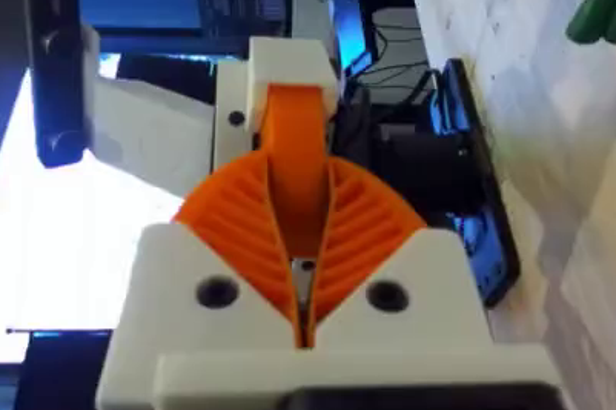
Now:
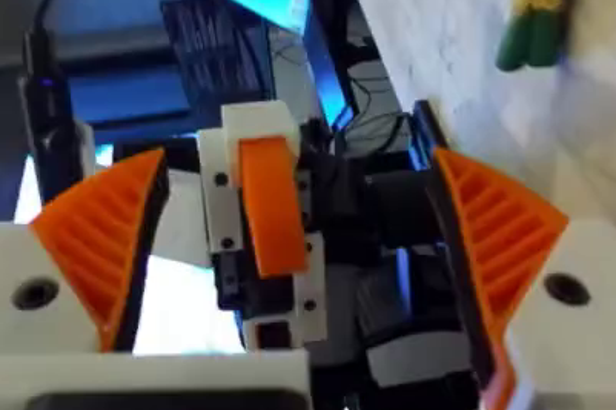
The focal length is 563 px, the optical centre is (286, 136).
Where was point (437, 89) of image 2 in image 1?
[475, 50]
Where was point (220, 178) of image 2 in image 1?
[235, 117]
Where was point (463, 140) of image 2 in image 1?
[497, 110]
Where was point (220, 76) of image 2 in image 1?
[237, 1]
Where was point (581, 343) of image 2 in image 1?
on the gripper
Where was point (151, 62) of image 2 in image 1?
out of view
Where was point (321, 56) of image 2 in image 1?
out of view
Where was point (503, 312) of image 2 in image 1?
on the gripper
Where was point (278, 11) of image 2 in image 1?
out of view
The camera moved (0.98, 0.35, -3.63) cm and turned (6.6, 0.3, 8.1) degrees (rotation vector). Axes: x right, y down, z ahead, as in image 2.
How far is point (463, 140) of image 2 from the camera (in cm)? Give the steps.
Same point in image 1: (497, 110)
Lens distortion: small
With the camera's turn undone = (497, 110) rotated by (-6.6, -0.3, -8.1) degrees = (492, 145)
Disparity in x = 492 - 463 = 29 px
Pixels from centre = 492 - 286 = 206 px
Depth = (focal length * move right - pixels from centre * move ahead) / disparity = (563 * 0.98 - 206 * (-3.63)) / 29 = (551.74 - (-747.78)) / 29 = 1299.52 / 29 = 44.8 cm
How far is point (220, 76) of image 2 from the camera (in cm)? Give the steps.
Same point in image 1: (237, 1)
Lens distortion: small
With the camera's turn undone = (237, 1) rotated by (-6.6, -0.3, -8.1) degrees = (221, 76)
Disparity in x = 221 - 220 = 1 px, too small to triangulate
Depth: about 201.8 cm
